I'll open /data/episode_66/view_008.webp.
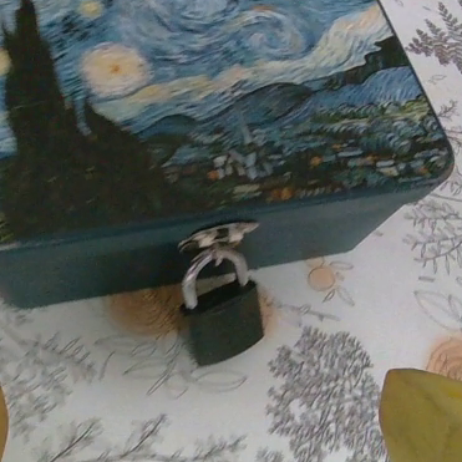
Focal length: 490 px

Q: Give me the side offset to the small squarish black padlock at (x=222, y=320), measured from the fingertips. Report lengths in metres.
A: 0.013 to the right
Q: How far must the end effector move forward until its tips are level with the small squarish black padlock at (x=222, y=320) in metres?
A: 0.082
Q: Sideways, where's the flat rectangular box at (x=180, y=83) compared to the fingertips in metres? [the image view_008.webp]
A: 0.003 to the left
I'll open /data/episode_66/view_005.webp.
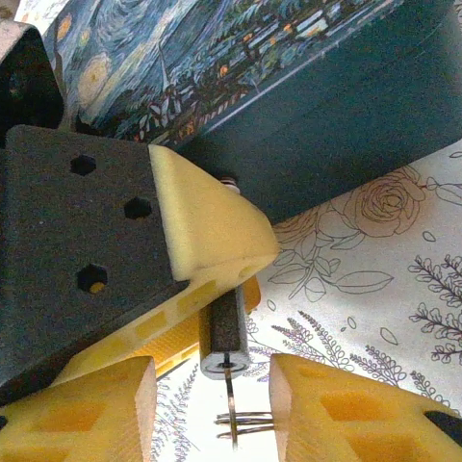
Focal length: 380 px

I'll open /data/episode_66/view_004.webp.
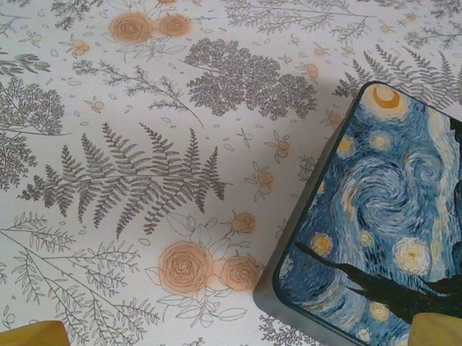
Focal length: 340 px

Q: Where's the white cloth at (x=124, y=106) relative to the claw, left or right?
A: left
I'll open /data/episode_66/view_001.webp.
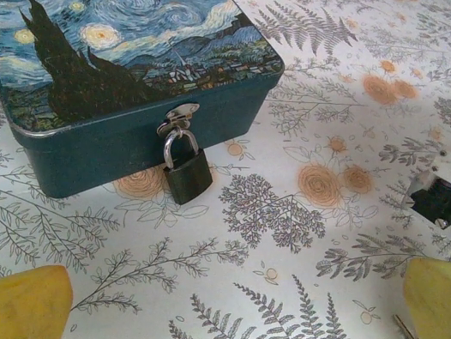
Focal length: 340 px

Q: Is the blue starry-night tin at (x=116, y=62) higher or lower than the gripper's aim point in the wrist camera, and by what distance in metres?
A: 0.037 up
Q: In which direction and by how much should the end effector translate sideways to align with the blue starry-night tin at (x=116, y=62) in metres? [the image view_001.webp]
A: 0.069 to the left
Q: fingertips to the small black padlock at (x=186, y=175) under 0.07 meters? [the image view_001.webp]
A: no
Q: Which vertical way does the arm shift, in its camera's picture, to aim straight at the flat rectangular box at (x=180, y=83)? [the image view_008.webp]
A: up
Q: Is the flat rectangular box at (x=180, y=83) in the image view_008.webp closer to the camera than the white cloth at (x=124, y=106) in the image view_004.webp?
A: yes
